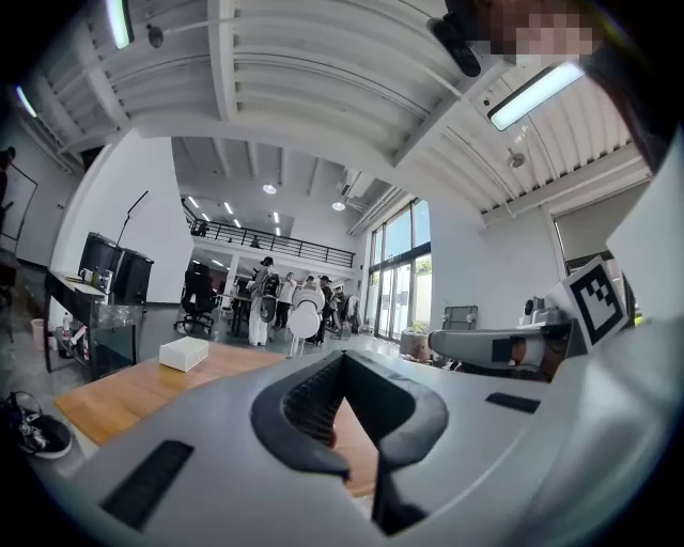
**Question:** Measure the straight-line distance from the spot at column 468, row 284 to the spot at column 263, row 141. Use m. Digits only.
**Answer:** 3.62

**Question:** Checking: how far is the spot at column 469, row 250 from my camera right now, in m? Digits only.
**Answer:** 2.50

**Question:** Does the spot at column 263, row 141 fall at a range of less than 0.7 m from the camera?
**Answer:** Nope.

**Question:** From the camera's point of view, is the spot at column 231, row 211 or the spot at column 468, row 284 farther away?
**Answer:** spot at column 231, row 211

